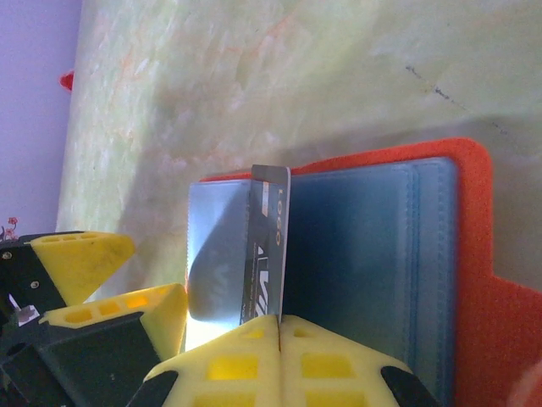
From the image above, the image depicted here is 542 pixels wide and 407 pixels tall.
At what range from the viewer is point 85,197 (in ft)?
1.248

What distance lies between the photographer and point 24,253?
8.25 inches

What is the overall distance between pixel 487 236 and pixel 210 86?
6.27 inches

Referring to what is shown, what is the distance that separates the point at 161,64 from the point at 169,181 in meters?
0.095

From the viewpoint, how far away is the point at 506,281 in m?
0.073

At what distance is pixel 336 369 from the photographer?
7.2 centimetres

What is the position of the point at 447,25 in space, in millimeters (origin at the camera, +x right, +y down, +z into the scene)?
(50, -51, 93)

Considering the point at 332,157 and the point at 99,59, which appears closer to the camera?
the point at 332,157

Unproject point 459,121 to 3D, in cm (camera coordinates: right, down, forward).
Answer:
(5.0, -2.2, 8.8)

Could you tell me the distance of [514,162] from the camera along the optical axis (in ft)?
0.258

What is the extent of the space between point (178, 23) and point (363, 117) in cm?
18.1

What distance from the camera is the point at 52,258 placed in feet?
0.719

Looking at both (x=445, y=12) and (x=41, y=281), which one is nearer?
(x=445, y=12)

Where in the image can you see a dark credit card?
(269,255)

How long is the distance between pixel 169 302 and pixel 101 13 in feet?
1.312

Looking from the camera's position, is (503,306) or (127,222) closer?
(503,306)

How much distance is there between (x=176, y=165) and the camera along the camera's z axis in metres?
0.212

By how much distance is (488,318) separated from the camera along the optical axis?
0.073 metres
